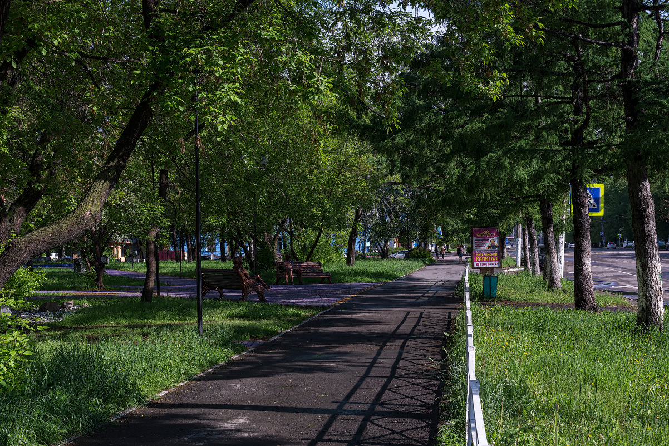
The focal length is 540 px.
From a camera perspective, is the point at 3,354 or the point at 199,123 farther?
the point at 199,123

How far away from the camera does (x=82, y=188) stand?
16.4 metres

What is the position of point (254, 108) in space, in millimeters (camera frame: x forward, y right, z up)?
(12148, -1800, 2553)

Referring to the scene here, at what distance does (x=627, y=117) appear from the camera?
1061 centimetres

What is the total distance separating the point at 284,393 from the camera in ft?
22.7

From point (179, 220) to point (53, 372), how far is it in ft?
64.8

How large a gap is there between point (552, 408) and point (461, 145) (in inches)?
384

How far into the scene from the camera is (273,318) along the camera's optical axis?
13.6m

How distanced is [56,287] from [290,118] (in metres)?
20.4

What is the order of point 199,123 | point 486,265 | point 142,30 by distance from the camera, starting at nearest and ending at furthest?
point 142,30 → point 199,123 → point 486,265

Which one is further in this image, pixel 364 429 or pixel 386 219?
pixel 386 219

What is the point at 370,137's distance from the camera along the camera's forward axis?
1581 cm

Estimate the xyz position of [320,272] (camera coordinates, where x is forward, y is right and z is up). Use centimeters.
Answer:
(2747, -72, -251)

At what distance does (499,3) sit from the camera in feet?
30.1

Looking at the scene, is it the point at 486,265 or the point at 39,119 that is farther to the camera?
the point at 486,265

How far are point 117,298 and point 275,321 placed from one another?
31.2 ft

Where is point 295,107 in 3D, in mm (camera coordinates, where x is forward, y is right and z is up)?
(12281, -888, 2606)

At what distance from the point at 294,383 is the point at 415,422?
7.20 feet

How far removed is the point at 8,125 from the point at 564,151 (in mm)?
11688

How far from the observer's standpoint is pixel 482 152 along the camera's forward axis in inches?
592

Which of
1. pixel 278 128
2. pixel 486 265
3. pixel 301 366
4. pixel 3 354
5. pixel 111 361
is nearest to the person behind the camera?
pixel 3 354

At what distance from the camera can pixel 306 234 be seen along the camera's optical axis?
33.5 m

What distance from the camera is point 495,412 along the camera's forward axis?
5.12 meters
